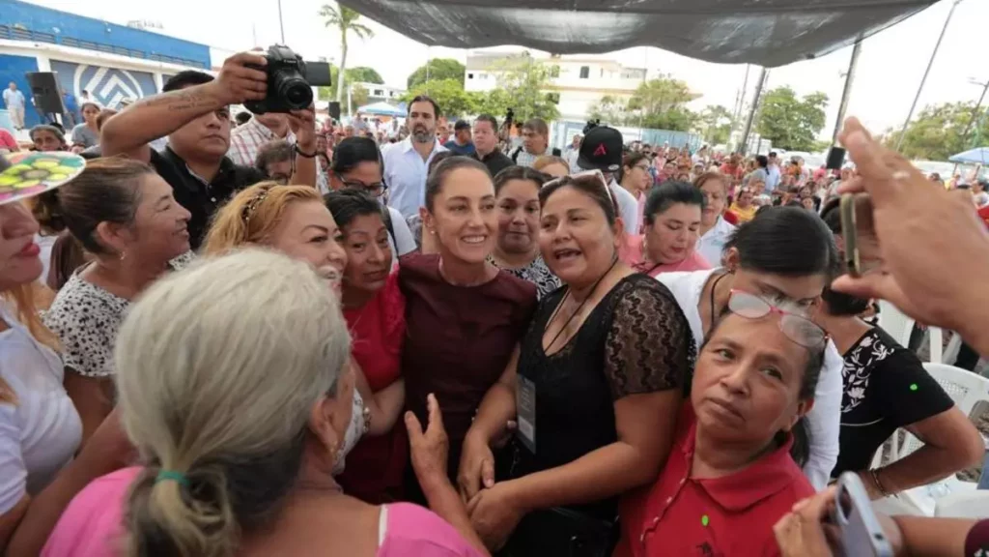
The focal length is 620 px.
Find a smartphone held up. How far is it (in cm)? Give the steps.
Pixel: (860, 235)
Endpoints: (854, 193), (864, 274)
Apparent size = √((864 − 854)² + (274 − 193)²) = 82 px
Physical size ≈ 9.8 cm
Distance = focal length × physical size ÷ apparent size = 620 × 9.8 ÷ 82 = 74.1 cm
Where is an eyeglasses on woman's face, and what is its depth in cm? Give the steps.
Pixel: (786, 318)
Endpoints: (731, 296), (825, 340)
Apparent size = √((825 − 731)² + (340 − 296)²) = 104 px
Physical size ≈ 16.1 cm
Distance = focal length × physical size ÷ apparent size = 620 × 16.1 ÷ 104 = 96.0 cm
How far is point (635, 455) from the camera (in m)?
1.027
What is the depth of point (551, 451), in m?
1.143
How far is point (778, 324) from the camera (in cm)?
94.9
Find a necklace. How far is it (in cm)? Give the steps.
Pixel: (576, 310)
Endpoints: (543, 351), (617, 257)
Apparent size = √((617 − 543)² + (351 − 257)²) = 120 px
Physical size ≈ 23.7 cm
Distance = focal length × physical size ÷ apparent size = 620 × 23.7 ÷ 120 = 122.5 cm
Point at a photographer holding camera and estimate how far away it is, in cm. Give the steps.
Pixel: (206, 135)
Endpoints: (103, 150), (315, 122)
Apparent size = √((315 − 103)² + (150 − 122)²) = 214 px
Physical size ≈ 59.9 cm
Distance = focal length × physical size ÷ apparent size = 620 × 59.9 ÷ 214 = 173.5 cm
